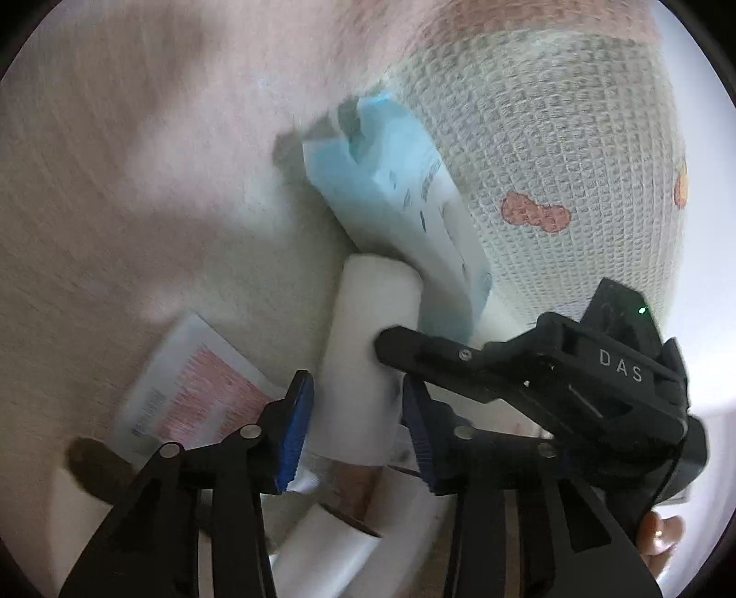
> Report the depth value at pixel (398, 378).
13.1 centimeters
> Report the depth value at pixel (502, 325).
29.7 centimeters
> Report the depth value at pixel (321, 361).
15.0 centimeters
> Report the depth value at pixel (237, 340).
11.9 centimeters
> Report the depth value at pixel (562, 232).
19.2 centimeters
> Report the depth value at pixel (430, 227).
14.9 centimeters
